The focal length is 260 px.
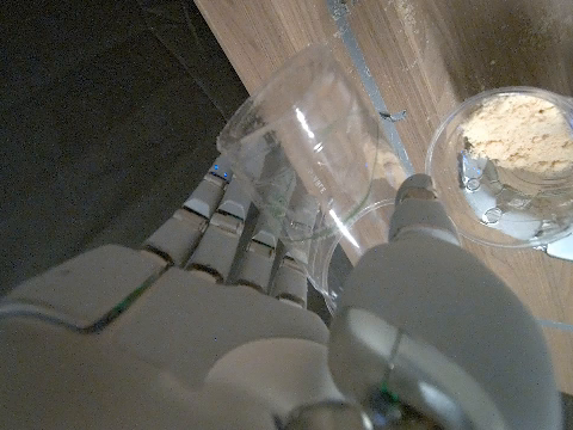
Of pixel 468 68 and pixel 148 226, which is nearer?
pixel 468 68

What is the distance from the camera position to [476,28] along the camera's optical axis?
31.3 centimetres

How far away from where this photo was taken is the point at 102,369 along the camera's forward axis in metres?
0.045

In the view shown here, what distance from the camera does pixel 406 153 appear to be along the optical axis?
17.87 inches

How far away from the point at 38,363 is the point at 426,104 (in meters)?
0.457

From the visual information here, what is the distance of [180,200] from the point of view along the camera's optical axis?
49.2 cm

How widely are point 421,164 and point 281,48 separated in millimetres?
309

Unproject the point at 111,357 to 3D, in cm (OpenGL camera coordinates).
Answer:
(-3.2, -2.4, -4.6)

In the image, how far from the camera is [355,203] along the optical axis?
10.7 centimetres

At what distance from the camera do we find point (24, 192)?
0.372 meters

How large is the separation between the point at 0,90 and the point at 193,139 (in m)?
0.270

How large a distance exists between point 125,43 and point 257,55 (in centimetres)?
23.3

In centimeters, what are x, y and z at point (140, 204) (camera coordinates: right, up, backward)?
(-25.4, 1.6, -45.4)

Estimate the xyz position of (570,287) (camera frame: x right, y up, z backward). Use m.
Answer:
(0.435, -0.103, -0.417)

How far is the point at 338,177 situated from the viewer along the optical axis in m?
0.103

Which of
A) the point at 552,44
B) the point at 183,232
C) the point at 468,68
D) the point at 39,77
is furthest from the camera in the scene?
the point at 39,77

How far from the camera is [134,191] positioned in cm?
45.0

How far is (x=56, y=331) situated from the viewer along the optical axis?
46 millimetres

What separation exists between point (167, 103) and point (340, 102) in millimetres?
495

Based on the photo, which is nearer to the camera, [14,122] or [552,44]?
[552,44]

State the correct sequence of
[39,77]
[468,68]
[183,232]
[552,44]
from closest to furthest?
[183,232]
[552,44]
[468,68]
[39,77]

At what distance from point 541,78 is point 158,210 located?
1.807 feet

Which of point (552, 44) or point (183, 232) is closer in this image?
point (183, 232)
